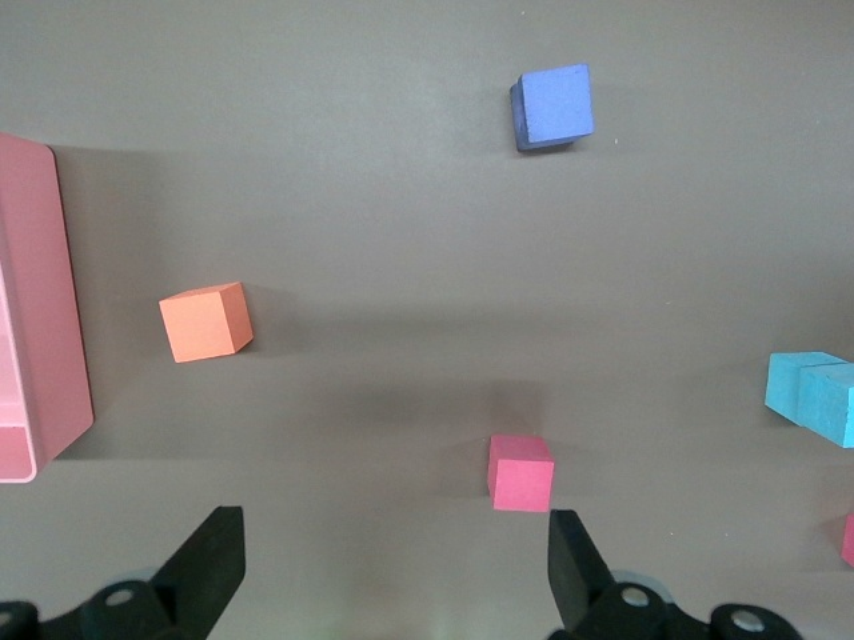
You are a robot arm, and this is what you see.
Could you estimate how far the orange block is from the fingertips of the gripper? (in cm)
39.0

